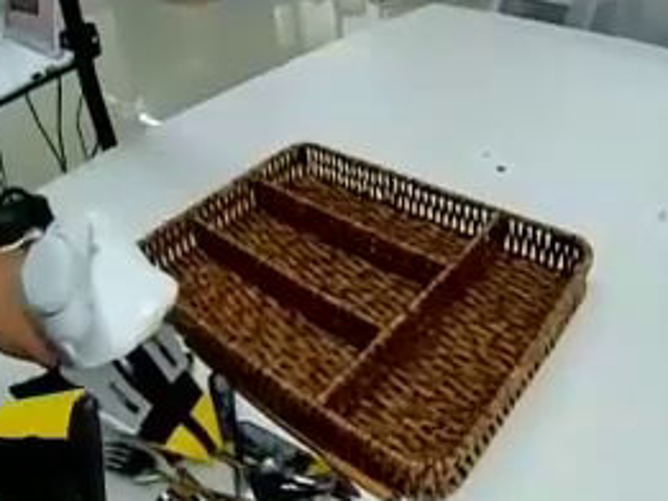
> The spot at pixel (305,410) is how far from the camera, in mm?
359 mm
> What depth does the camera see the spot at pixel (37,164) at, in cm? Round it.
257 cm
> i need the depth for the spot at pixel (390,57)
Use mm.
954 mm
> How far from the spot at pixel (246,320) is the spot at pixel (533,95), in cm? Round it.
57 cm
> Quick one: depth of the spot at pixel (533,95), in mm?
765 mm
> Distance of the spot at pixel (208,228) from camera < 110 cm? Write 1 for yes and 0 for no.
1
